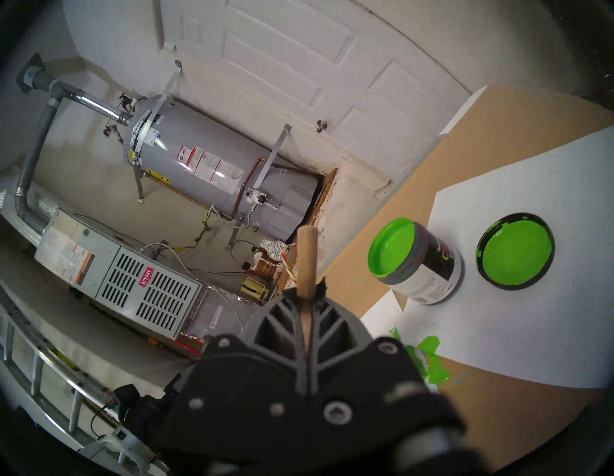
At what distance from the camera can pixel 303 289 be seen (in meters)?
0.117

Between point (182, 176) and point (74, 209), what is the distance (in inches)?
48.63

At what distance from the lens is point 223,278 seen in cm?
202.9

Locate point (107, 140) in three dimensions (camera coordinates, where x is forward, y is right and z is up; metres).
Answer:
(1.863, -1.821, 0.854)

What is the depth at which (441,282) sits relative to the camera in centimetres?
21.5

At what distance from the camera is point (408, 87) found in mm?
1008

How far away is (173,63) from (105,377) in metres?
2.024

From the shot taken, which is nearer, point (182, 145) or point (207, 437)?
point (207, 437)

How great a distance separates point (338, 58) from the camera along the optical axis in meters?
1.023

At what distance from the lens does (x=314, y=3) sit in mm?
809

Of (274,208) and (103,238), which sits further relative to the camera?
(274,208)

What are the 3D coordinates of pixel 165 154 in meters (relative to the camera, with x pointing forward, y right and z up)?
(1.549, -0.981, 0.549)

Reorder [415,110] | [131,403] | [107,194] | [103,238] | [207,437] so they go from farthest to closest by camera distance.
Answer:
1. [107,194]
2. [103,238]
3. [415,110]
4. [131,403]
5. [207,437]

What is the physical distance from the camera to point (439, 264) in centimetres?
21.2

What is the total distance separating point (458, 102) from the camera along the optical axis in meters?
0.945

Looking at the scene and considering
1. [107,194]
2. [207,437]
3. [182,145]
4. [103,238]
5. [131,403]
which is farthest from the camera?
[107,194]

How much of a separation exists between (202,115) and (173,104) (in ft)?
0.730

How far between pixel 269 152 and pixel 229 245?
2.968 ft

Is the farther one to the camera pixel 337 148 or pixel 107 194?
pixel 107 194

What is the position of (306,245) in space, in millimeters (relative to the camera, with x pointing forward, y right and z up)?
(113, 1, -6)

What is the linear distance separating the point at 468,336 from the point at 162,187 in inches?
92.75

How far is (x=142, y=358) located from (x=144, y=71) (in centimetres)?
211.8

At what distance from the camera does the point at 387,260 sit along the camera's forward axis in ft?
0.823
